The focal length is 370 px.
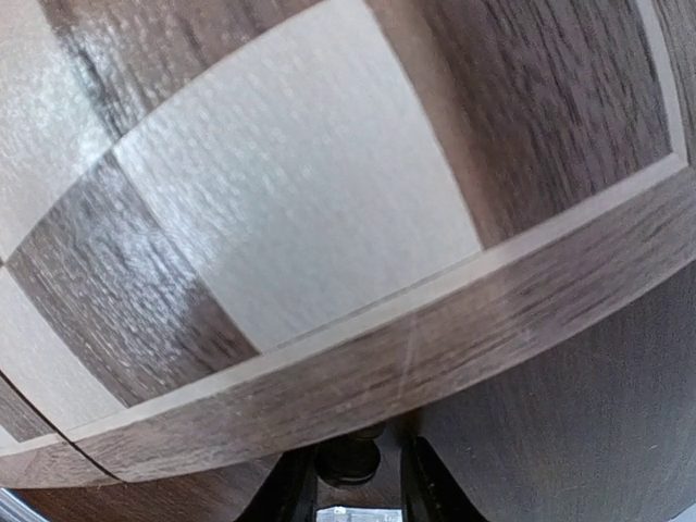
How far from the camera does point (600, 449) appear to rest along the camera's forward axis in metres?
0.11

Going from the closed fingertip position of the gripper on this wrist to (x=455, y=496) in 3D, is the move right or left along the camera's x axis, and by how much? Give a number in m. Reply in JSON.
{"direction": "right", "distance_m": 0.019}

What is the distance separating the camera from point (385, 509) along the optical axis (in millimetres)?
112

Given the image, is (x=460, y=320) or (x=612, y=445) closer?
(x=460, y=320)

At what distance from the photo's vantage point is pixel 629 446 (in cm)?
11.0

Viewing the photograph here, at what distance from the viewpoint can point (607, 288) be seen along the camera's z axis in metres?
0.04

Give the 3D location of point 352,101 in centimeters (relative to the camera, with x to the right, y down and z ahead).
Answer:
(0.0, -1.5, 3.2)

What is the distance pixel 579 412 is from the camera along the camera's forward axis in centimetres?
9.4

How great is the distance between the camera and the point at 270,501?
6.2 cm

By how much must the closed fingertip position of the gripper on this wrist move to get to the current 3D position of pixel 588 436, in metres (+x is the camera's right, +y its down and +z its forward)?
(0.081, 0.008, 0.009)

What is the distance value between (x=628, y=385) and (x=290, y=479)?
10.4 cm

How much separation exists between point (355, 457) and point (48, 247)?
0.08m

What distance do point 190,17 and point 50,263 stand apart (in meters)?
0.04

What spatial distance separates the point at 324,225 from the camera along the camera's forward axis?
0.124ft

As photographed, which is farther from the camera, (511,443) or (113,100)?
(511,443)

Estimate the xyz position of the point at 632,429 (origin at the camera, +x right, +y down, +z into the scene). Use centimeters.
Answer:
(10.7, 6.6, 10.3)

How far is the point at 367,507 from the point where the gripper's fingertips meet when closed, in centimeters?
4.1

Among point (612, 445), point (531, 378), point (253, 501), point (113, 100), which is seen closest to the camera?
point (113, 100)

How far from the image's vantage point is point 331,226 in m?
0.04

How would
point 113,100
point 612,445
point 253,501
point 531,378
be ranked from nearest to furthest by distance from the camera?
1. point 113,100
2. point 253,501
3. point 531,378
4. point 612,445

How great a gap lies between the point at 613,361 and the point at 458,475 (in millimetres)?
62

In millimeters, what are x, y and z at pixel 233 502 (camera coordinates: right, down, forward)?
(-45, 92, 113)

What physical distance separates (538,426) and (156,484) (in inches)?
5.43

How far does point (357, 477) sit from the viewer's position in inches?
3.17

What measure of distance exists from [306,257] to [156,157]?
0.76 inches

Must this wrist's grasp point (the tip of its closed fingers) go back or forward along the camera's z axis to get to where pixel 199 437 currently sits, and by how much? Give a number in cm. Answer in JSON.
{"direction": "back", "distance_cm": 3.9}

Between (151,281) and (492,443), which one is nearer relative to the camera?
(151,281)
